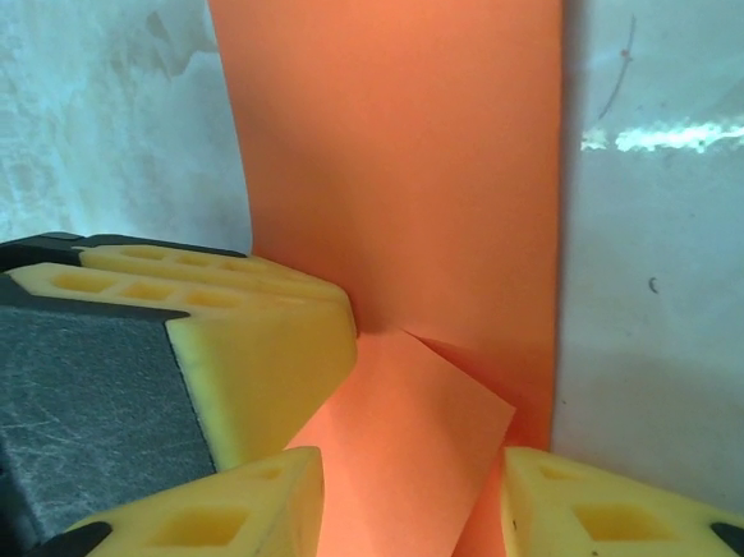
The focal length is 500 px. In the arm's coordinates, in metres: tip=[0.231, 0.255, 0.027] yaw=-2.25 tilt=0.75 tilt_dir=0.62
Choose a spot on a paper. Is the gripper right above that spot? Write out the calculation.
Paper: pixel (407, 434)
Going straight down, the gripper lands at: (465, 432)
Error right in the picture: about -0.016 m
Error up in the picture: about -0.008 m
Picture right, in the arm's axes = (cos(yaw), sin(yaw)) = (cos(-2.25), sin(-2.25)) = (-0.628, -0.778)
Picture up, in the arm's axes = (-sin(yaw), cos(yaw)) = (0.778, -0.628)
Move = error right * picture right + error up * picture up = -0.016 * (-0.628, -0.778) + (-0.008) * (0.778, -0.628) = (0.004, 0.017) m
New position = tip + move = (0.231, 0.255) + (0.004, 0.017) = (0.235, 0.272) m
Length of the move = sqrt(0.004^2 + 0.017^2) = 0.017 m
Lined up (within 0.02 m)? 0.017 < 0.02, so yes
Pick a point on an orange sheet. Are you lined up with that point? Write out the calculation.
Orange sheet: pixel (393, 90)
Going straight down, the gripper lands at: (465, 432)
Error right in the picture: about -0.018 m
Error up in the picture: about 0.069 m
Picture right, in the arm's axes = (cos(yaw), sin(yaw)) = (cos(-2.25), sin(-2.25)) = (-0.628, -0.778)
Picture up, in the arm's axes = (-sin(yaw), cos(yaw)) = (0.778, -0.628)
Move = error right * picture right + error up * picture up = -0.018 * (-0.628, -0.778) + 0.069 * (0.778, -0.628) = (0.065, -0.029) m
New position = tip + move = (0.231, 0.255) + (0.065, -0.029) = (0.296, 0.226) m
Length of the move = sqrt(0.065^2 + (-0.029)^2) = 0.071 m
Lined up (within 0.02 m)? 0.071 >= 0.02, so no
